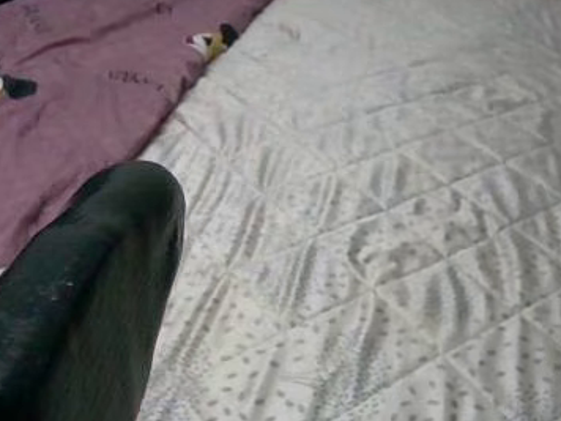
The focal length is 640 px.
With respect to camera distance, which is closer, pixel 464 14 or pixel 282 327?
pixel 282 327

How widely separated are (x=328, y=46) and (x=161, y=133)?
35.3cm

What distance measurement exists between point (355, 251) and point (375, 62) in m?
0.45

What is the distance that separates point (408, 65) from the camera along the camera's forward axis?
0.98 metres

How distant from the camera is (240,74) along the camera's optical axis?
3.134ft

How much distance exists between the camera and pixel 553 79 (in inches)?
37.53

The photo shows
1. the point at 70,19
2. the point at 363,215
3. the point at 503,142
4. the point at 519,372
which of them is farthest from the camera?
the point at 70,19

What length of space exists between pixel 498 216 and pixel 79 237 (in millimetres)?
662

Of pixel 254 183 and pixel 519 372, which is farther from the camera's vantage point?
pixel 254 183

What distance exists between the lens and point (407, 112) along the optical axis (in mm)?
865

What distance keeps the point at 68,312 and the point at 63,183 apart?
0.67 meters

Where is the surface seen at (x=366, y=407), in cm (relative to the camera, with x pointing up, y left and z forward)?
(-15.2, -6.7, 49.9)

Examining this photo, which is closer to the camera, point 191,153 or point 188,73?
point 191,153

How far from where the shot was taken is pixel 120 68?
924 mm

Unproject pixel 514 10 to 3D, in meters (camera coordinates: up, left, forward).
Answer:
(0.395, -0.461, 1.202)

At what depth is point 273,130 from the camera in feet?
2.73

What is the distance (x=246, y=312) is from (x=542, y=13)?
94.6cm

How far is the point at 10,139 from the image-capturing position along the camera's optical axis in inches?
30.94

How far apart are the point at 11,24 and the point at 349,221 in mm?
682

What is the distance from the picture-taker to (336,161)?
2.524 feet

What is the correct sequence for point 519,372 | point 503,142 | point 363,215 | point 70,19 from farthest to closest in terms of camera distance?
point 70,19
point 503,142
point 363,215
point 519,372

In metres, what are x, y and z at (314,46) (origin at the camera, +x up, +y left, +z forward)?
(0.269, -0.056, 1.035)

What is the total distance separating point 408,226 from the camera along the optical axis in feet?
2.21
